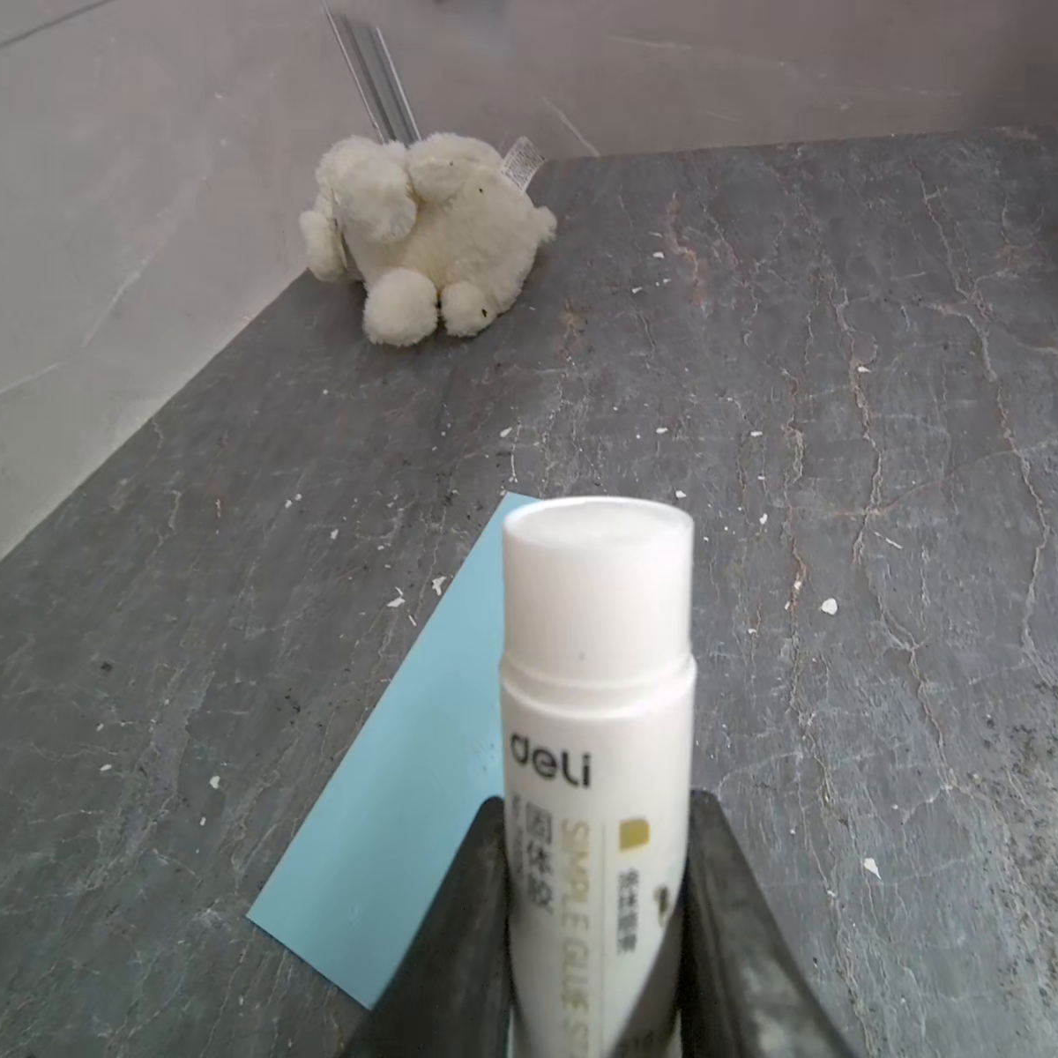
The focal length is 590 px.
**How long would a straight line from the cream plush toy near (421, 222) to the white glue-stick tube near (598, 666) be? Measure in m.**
Best guess: 0.443 m.

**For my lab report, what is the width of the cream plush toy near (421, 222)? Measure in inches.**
Approximately 5.6 in.

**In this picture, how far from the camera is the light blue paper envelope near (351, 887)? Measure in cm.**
24.1 cm or so.

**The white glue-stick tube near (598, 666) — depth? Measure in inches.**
Maybe 2.5 in.

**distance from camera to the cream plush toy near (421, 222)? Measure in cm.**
The depth is 43.2 cm.

